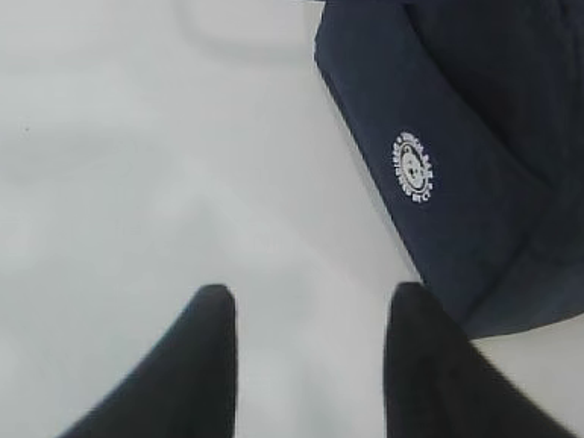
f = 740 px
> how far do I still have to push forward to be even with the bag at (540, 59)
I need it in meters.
0.159 m
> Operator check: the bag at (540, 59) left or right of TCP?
right
